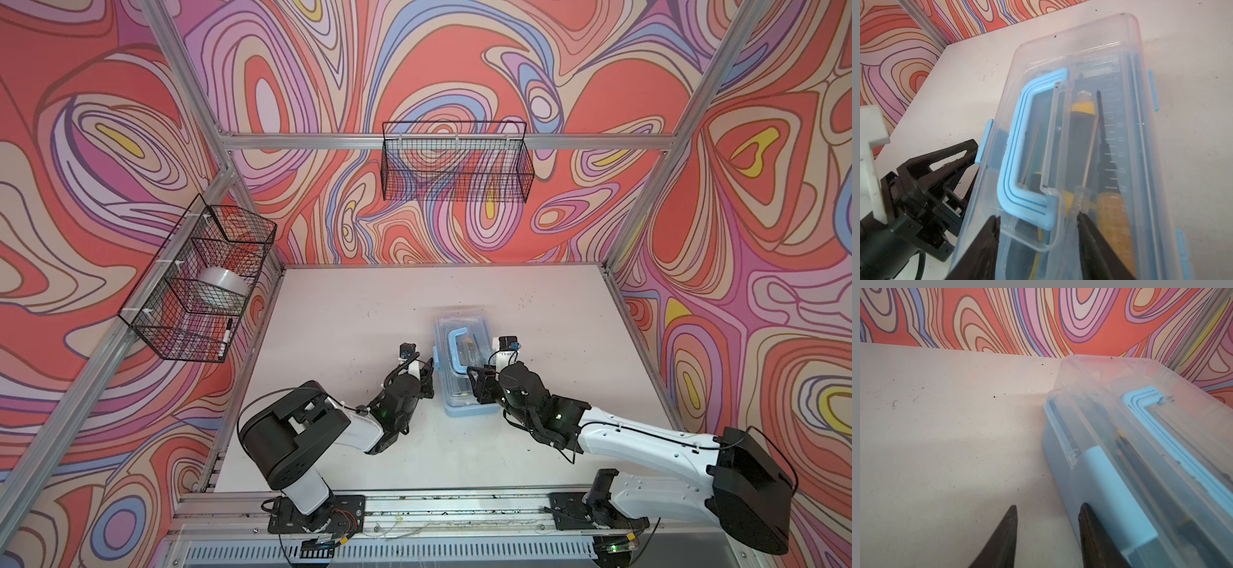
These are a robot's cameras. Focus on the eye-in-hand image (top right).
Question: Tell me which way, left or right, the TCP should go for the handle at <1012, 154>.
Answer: Left.

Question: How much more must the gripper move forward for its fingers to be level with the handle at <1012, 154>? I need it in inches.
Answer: About 2.4 inches.

